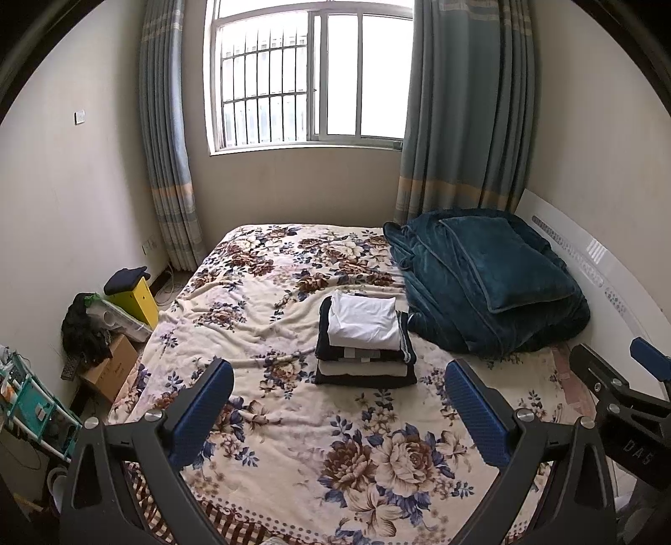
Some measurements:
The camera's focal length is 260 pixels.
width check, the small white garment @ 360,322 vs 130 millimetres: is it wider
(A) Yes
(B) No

A

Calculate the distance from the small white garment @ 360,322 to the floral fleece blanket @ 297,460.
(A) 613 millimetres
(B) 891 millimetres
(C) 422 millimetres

C

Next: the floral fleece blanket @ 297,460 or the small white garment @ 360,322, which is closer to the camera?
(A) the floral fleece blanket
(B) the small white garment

A

